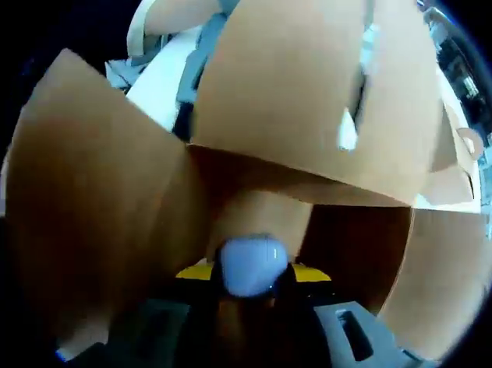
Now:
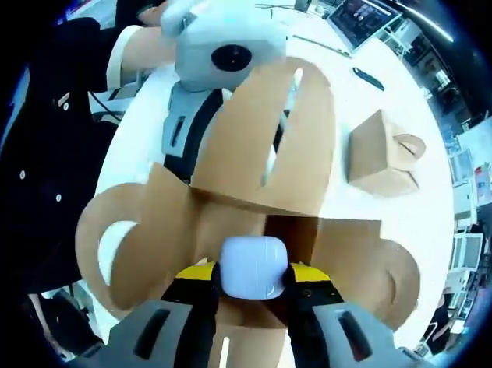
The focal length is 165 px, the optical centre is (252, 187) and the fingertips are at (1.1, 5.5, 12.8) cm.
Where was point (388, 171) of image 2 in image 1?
[457, 168]
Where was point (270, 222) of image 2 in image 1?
[315, 216]
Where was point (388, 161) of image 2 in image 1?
[457, 156]
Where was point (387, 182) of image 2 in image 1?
[453, 182]
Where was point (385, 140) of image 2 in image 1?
[451, 131]
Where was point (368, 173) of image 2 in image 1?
[438, 168]
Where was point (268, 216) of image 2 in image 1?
[315, 207]
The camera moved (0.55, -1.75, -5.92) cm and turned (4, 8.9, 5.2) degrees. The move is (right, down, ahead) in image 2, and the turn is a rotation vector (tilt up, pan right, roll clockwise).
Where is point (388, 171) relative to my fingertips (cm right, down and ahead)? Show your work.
Match in image 1: (457, 168)
Lens distortion: too large to triangulate
Estimated depth ≈ 14.1 cm
Right of the camera ≈ 15.6 cm
Down from the camera ≈ -1.8 cm
From the fingertips = (right, down, depth) - fingertips = (15.6, -1.8, 14.1) - (1.1, 5.5, 12.8) = (14.5, -7.3, 1.3) cm
Between the fingers? no
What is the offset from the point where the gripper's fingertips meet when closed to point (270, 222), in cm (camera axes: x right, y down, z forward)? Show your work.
Match in image 1: (315, 216)
Lens distortion: too large to triangulate
Estimated depth ≈ 18.4 cm
Right of the camera ≈ 2.0 cm
Down from the camera ≈ 4.1 cm
From the fingertips = (right, down, depth) - fingertips = (2.0, 4.1, 18.4) - (1.1, 5.5, 12.8) = (0.9, -1.4, 5.6) cm
Between the fingers? no
